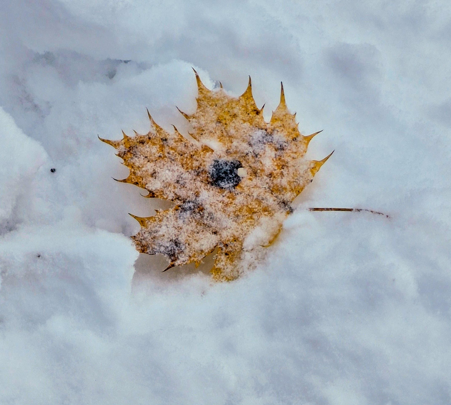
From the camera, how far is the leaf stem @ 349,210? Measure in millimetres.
297
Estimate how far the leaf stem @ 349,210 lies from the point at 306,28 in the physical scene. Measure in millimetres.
108
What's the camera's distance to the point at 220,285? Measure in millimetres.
301
